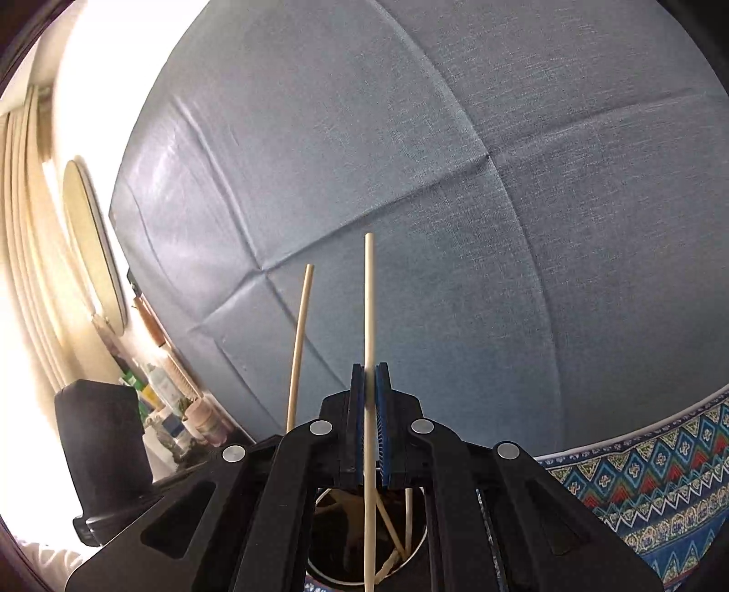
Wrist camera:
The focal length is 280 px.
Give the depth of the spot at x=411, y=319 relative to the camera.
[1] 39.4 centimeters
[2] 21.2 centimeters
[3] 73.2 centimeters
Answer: 2
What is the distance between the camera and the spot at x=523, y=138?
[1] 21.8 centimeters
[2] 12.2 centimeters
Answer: 2
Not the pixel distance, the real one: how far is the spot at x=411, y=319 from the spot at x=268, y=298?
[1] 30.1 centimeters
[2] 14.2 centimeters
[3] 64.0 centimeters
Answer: 2
